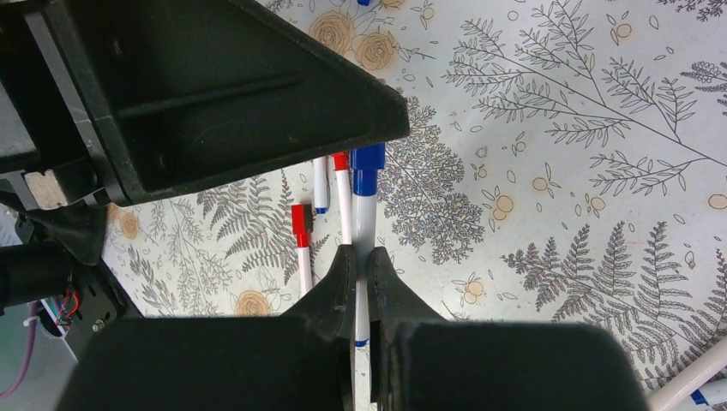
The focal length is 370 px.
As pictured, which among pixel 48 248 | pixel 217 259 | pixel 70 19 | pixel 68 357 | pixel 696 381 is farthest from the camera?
pixel 68 357

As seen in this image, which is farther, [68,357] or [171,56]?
[68,357]

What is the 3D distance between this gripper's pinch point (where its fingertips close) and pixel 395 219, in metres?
0.122

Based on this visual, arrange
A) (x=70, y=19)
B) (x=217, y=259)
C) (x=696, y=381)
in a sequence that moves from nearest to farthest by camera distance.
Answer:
(x=70, y=19) < (x=696, y=381) < (x=217, y=259)

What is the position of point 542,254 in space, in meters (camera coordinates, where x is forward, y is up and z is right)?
(0.232, -0.028, 0.110)

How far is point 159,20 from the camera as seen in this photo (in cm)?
9.5

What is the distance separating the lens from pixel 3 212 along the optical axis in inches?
18.28

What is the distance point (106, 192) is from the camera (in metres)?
0.097

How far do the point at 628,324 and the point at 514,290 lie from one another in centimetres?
6.5

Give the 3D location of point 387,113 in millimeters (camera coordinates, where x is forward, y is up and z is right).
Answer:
(115, 30, 6)

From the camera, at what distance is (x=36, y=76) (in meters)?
0.086

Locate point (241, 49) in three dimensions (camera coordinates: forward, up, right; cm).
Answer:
(10.1, 4.4, -3.5)

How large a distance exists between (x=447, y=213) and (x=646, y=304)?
12.6 cm

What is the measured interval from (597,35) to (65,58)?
25.1cm

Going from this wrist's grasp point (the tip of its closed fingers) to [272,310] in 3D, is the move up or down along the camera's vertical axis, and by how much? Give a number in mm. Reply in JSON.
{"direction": "down", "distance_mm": 68}

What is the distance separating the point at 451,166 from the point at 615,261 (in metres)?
0.113

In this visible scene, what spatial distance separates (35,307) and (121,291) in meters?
0.166

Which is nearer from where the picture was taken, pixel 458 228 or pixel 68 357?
pixel 458 228

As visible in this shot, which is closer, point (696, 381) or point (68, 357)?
point (696, 381)

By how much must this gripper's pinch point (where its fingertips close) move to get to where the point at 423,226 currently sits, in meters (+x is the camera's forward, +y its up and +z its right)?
(0.112, 0.007, 0.040)

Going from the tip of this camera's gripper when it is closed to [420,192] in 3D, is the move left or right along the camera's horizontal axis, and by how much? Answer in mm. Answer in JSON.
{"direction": "right", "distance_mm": 38}

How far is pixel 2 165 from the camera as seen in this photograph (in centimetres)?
8.3

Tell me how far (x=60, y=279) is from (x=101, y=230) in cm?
7.3

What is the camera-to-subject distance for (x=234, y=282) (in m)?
0.332

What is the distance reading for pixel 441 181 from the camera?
0.255 metres

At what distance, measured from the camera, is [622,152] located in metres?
0.213

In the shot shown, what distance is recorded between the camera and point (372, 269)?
0.115m
